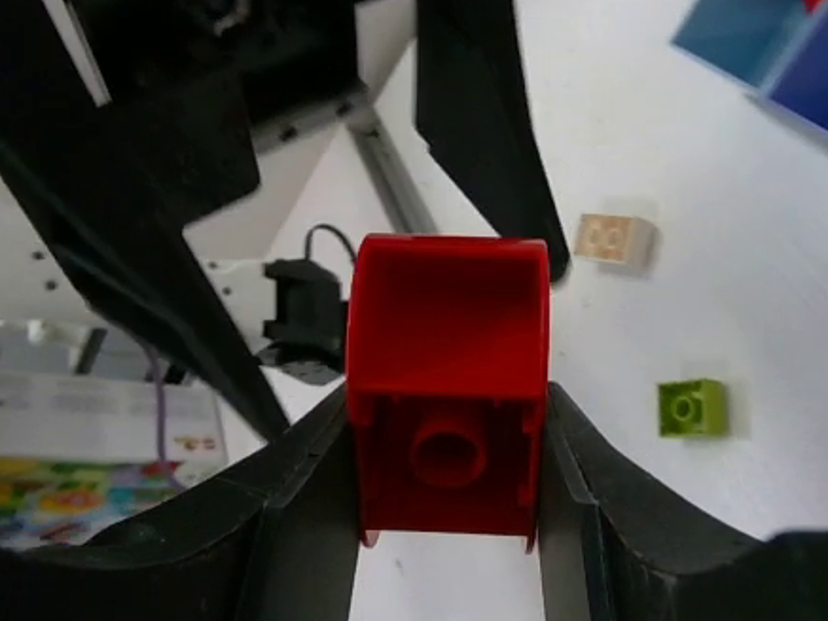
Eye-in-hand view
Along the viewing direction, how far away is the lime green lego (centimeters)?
About 41.1 centimetres.
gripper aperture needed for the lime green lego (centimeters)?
About 3.7 centimetres.
